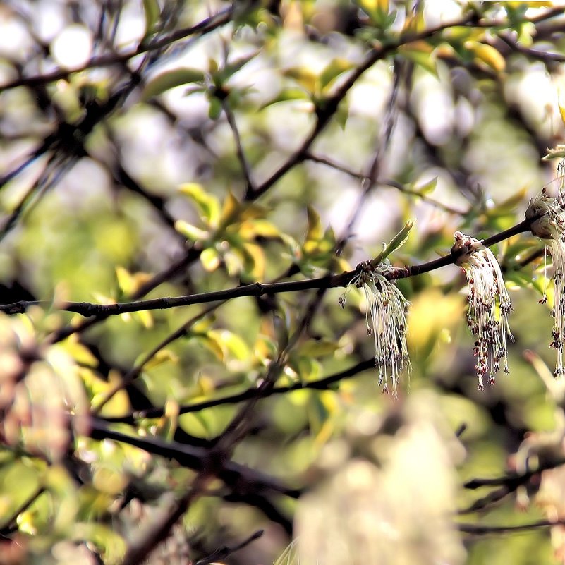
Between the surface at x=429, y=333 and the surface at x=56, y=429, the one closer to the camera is the surface at x=429, y=333.
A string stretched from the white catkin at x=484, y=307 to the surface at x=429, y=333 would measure 5cm.
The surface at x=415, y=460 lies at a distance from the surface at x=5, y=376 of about 11cm.
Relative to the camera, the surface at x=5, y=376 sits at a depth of 32cm.
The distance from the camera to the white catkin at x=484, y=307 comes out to 31cm.
